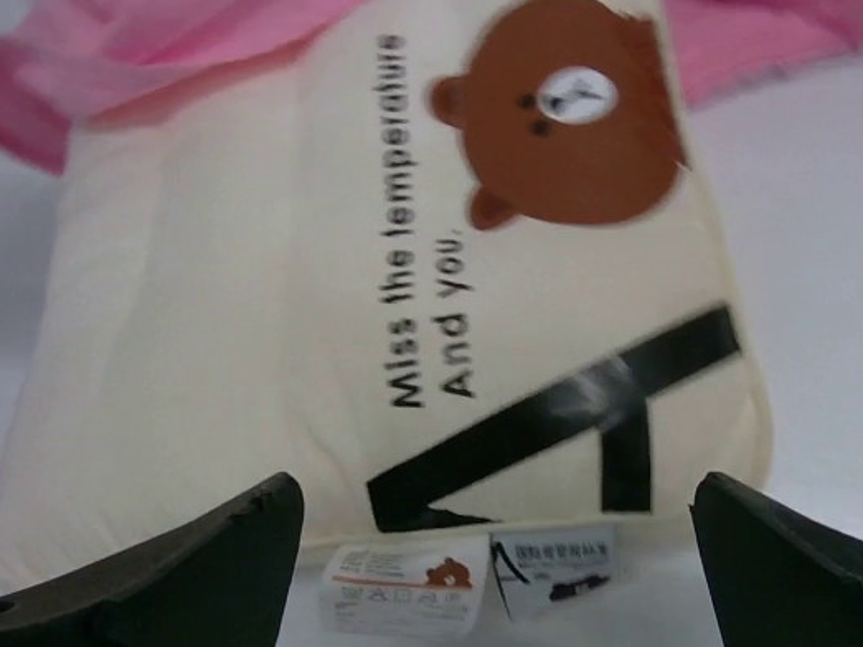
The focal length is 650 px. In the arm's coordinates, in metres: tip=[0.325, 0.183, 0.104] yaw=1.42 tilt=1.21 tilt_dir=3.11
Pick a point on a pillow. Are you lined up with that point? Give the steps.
Pillow: pixel (302, 317)
Where the gripper would land if lowered vertically: (537, 513)
Gap right in the picture ≈ -0.074 m
Gap up in the picture ≈ 0.066 m
Picture right, in the arm's axes = (cos(yaw), sin(yaw)) = (cos(1.42), sin(1.42)) = (0.150, 0.989)
Picture up, in the arm's axes = (-sin(yaw), cos(yaw)) = (-0.989, 0.150)
Move = gap right · picture right + gap up · picture up = -0.074 · (0.150, 0.989) + 0.066 · (-0.989, 0.150) = (-0.076, -0.063) m
Goal = tip + move = (0.325, 0.183) + (-0.076, -0.063) = (0.249, 0.120) m
Length of the move = √((-0.076)² + (-0.063)²) = 0.099 m
Lined up (within 0.02 m)? 0.099 ≥ 0.02, so no
